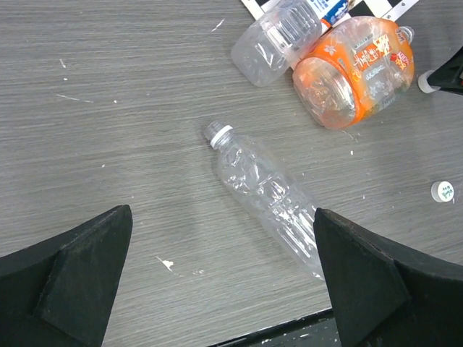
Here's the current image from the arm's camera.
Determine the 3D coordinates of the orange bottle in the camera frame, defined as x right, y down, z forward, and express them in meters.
(0.146, -0.115, 0.357)
